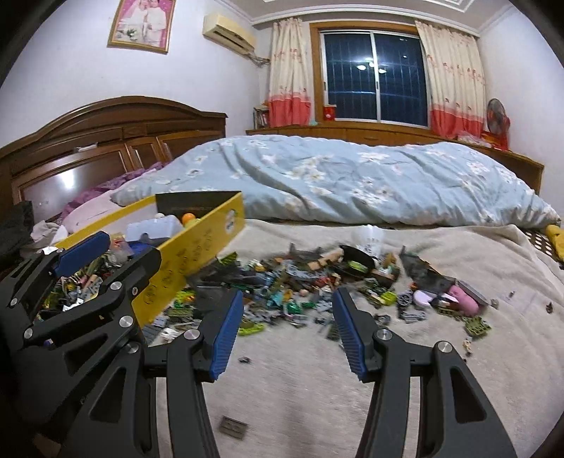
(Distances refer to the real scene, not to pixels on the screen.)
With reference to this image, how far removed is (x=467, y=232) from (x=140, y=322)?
68.6 cm

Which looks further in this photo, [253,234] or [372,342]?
[253,234]

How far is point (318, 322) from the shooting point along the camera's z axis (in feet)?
0.801

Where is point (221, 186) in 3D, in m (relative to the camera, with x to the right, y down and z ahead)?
(-0.215, -0.162, 0.676)

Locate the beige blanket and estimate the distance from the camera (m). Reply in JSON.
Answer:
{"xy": [311, 382], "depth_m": 0.170}

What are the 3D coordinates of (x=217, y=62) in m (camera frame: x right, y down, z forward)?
(-0.702, -1.744, 1.565)

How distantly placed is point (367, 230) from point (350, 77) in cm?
279.5

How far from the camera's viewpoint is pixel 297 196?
544 millimetres

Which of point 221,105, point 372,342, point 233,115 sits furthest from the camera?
point 233,115

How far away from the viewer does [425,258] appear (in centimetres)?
34.7

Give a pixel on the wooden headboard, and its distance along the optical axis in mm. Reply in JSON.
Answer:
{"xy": [116, 137], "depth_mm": 885}

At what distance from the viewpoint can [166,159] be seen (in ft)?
3.895

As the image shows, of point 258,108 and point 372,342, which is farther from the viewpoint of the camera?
point 258,108

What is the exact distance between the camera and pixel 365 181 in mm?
554

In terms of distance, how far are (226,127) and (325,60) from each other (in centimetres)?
164.3

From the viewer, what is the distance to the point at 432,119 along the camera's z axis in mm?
1839

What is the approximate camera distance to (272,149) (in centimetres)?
78.1

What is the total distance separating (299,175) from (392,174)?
0.280 metres

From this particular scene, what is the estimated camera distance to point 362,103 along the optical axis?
224.6 centimetres
